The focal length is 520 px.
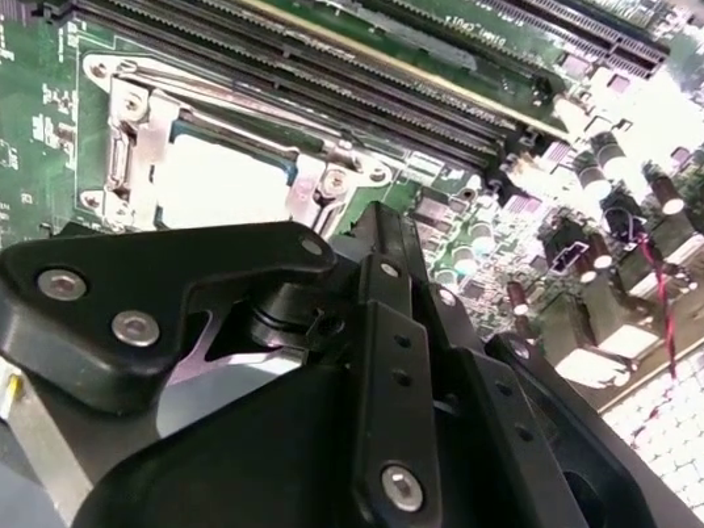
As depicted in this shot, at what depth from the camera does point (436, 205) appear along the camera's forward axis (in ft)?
0.587

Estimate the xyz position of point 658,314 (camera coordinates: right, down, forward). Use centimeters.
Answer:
(11.0, 1.8, 18.7)

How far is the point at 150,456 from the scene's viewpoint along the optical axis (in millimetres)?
61

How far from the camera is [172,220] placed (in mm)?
193

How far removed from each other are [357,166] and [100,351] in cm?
12.4

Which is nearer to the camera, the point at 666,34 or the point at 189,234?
the point at 189,234

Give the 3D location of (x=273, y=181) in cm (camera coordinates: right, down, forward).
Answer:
(-2.7, -2.8, 17.7)

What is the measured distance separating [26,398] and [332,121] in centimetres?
12.0

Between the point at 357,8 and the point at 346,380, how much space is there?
0.309ft

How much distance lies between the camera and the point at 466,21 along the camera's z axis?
5.62 inches

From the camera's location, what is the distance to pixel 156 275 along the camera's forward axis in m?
0.083

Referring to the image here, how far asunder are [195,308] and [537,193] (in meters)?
0.133

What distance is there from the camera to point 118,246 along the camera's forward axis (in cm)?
8.5

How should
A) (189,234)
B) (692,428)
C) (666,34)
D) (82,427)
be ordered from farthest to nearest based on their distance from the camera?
1. (692,428)
2. (666,34)
3. (189,234)
4. (82,427)

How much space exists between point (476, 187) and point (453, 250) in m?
0.029

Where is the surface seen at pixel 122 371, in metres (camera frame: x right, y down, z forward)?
(-0.030, 0.014, 0.067)

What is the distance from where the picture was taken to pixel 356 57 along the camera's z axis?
0.150 meters

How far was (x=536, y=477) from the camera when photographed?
0.244 feet

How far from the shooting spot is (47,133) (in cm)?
17.8

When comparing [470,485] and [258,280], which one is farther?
[258,280]

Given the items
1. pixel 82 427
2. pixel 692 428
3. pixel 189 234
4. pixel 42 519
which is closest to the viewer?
pixel 82 427

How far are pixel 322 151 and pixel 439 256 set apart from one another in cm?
6.3

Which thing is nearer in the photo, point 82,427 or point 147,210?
point 82,427
